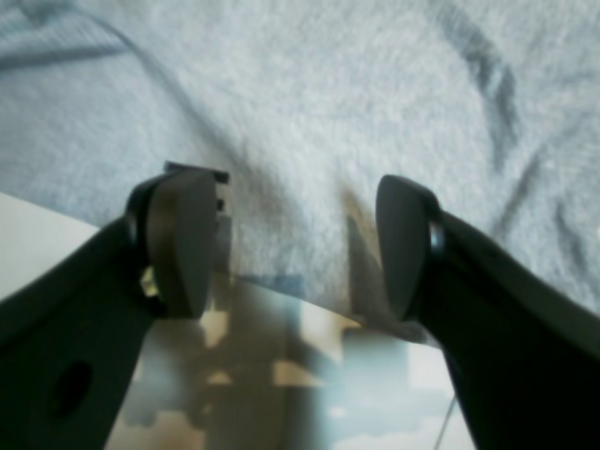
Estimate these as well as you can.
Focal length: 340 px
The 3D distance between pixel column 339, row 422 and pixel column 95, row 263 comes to 15 cm.
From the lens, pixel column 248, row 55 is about 18 cm away.
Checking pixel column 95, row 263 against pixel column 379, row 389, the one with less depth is pixel column 95, row 263.
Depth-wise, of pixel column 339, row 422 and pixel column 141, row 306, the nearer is pixel column 141, row 306.
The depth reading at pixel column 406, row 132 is 17 cm.
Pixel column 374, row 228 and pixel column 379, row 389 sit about 8 cm from each other.
